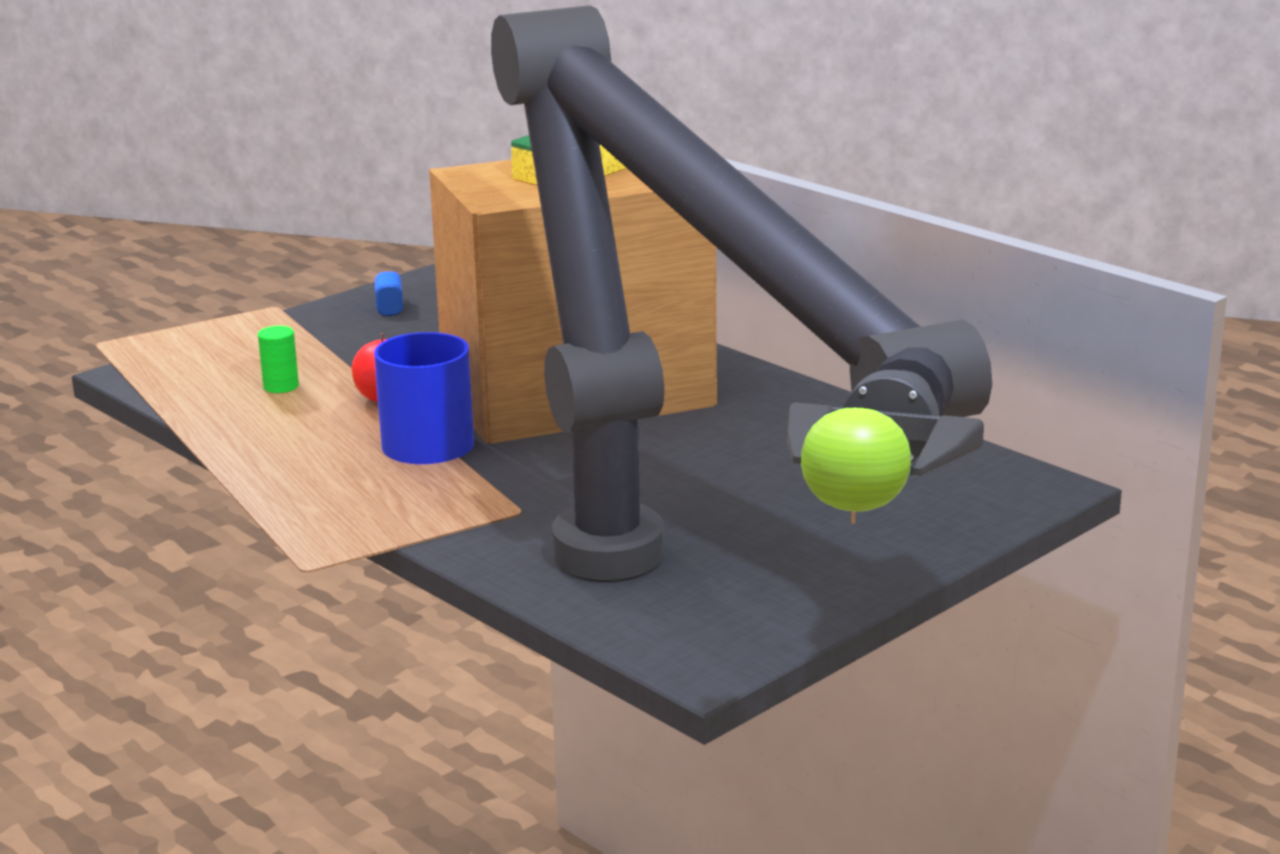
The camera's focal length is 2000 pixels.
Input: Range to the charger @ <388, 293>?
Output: About 7.5 feet
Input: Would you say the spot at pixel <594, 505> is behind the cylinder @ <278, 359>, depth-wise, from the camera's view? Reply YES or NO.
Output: NO
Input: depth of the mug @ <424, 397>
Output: About 6.2 feet
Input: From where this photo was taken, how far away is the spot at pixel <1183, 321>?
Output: About 6.2 feet
